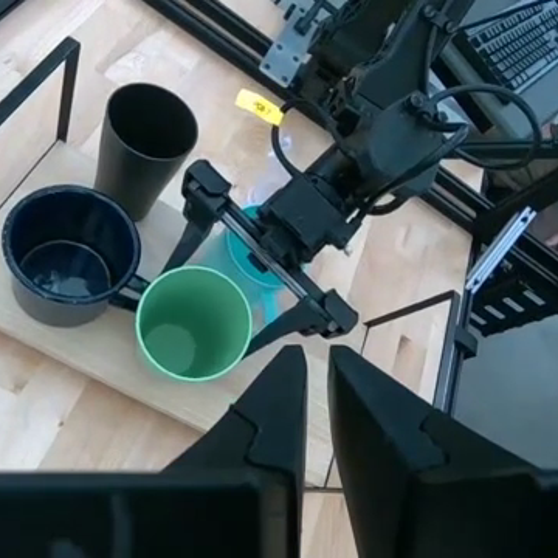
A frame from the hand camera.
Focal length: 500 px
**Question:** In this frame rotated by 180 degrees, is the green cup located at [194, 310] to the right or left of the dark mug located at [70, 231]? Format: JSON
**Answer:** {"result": "left"}

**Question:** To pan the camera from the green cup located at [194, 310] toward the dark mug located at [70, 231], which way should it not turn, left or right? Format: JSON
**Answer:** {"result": "right"}

